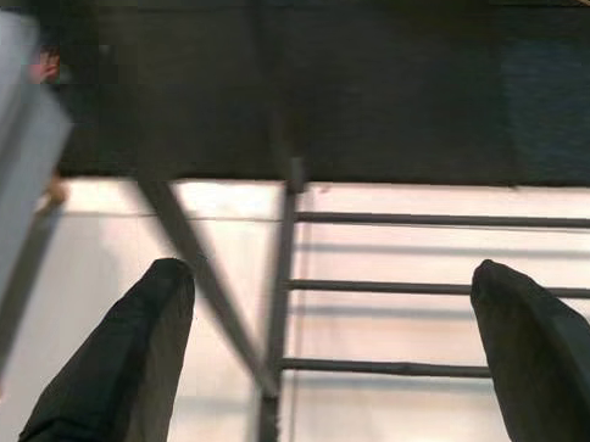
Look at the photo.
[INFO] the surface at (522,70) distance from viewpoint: 36.3 inches
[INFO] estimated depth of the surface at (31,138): 27.0 inches
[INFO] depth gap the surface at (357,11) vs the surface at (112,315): 36.5 inches
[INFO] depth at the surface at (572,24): 38.0 inches
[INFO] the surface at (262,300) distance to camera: 31.0 inches
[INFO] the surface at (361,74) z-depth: 36.8 inches
